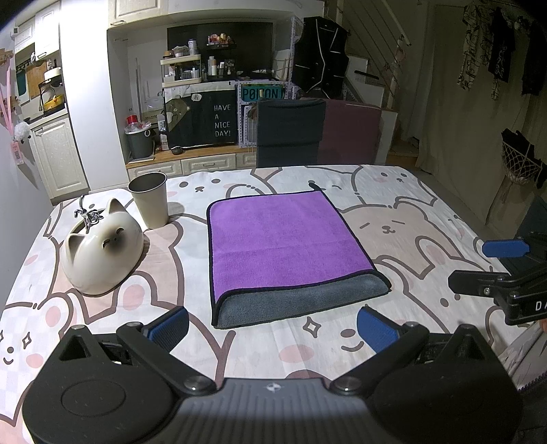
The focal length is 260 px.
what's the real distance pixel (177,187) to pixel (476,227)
approximately 8.5 feet

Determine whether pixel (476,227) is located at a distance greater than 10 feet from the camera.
no

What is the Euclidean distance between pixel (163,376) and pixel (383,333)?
approximately 0.3 feet

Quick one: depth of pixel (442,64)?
approximately 6.1 feet

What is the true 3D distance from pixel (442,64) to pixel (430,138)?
approximately 3.2 feet

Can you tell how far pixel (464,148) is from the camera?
approximately 6.7 feet

